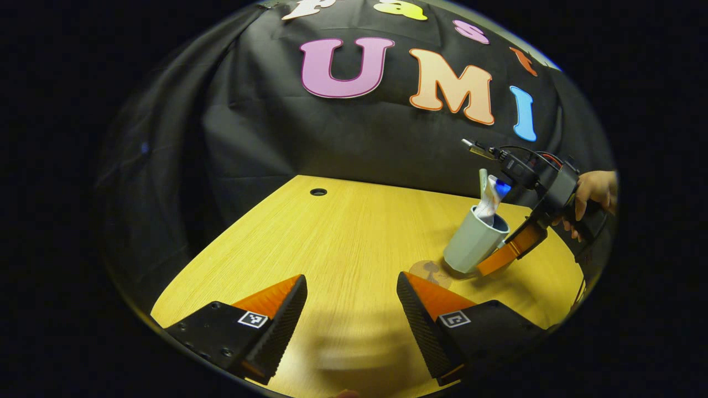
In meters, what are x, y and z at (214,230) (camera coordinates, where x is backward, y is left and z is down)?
(-0.628, 0.659, 0.152)

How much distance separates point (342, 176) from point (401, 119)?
0.312 metres

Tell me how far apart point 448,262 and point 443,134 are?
18.65 inches

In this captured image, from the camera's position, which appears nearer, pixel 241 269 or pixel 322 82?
pixel 241 269

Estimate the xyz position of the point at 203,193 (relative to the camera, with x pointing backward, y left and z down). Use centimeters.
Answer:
(-52.9, 62.3, -3.7)

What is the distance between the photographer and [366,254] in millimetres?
312

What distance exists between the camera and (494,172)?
0.538 m

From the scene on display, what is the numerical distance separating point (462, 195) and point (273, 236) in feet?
2.237

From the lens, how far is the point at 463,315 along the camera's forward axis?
0.202ft

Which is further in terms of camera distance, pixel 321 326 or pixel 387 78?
pixel 387 78

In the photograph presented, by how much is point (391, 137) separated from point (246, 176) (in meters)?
0.548

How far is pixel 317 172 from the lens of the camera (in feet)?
2.105

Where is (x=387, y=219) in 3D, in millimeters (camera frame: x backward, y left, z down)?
(-431, -81, 51)

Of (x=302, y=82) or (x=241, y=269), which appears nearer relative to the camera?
(x=241, y=269)

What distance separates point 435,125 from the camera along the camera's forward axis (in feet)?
1.614

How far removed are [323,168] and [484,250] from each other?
1.871 feet

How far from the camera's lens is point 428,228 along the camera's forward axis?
16.02 inches

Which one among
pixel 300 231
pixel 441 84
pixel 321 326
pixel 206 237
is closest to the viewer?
pixel 321 326

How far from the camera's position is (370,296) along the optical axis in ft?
0.740

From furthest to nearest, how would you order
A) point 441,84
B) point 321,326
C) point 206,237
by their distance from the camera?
point 206,237 → point 441,84 → point 321,326

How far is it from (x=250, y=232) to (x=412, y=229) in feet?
1.196

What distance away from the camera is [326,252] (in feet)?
1.004

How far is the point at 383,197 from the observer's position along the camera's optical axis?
54.9 centimetres
